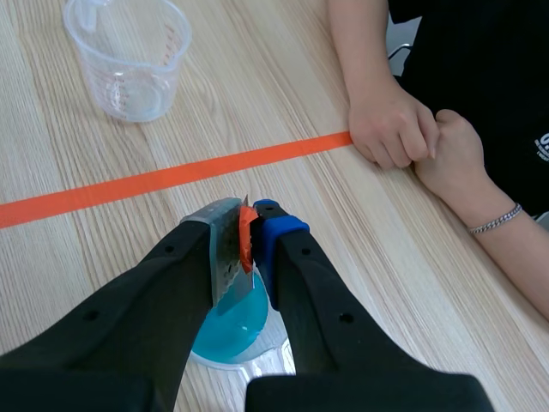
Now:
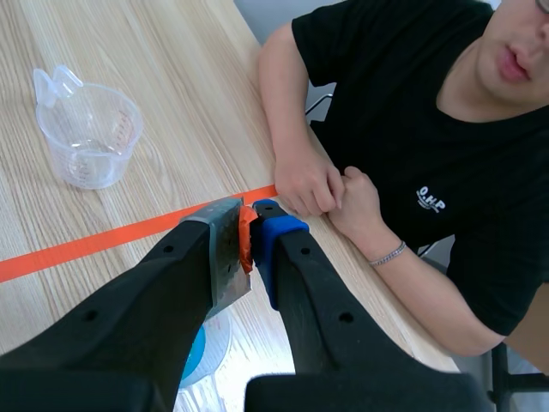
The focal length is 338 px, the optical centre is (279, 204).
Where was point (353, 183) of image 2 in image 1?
[450, 127]
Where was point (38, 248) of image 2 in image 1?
[72, 186]
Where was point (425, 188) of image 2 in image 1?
[548, 135]
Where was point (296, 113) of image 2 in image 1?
[375, 46]
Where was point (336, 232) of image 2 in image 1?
[425, 189]
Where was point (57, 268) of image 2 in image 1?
[93, 210]
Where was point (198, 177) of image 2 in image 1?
[258, 117]
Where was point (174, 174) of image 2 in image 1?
[230, 113]
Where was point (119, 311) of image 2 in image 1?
on the gripper
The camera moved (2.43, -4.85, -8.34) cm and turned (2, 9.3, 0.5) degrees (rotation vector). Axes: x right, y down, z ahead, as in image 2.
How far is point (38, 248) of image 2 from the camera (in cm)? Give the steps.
Same point in image 1: (72, 186)
Lens distortion: small
With the camera's turn undone = (72, 186) rotated by (-2, -9.3, -0.5) degrees = (-12, 199)
Disparity in x = -12 - 38 = -50 px
Pixels from centre = -12 - 279 = -291 px
Depth = (focal length · move right - pixels from centre · move ahead) / disparity = (338 · 2.43 - (-291) · (-8.34)) / (-50) = (821.34 - 2426.94) / (-50) = -1605.6 / (-50) = 32.1 cm
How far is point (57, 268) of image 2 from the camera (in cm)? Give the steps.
Same point in image 1: (93, 210)
Lens distortion: small
With the camera's turn undone = (93, 210) rotated by (-2, -9.3, -0.5) degrees = (14, 225)
Disparity in x = 14 - 57 = -43 px
Pixels from centre = 14 - 279 = -265 px
Depth = (focal length · move right - pixels from centre · move ahead) / disparity = (338 · 2.43 - (-265) · (-8.34)) / (-43) = (821.34 - 2210.1) / (-43) = -1388.76 / (-43) = 32.3 cm
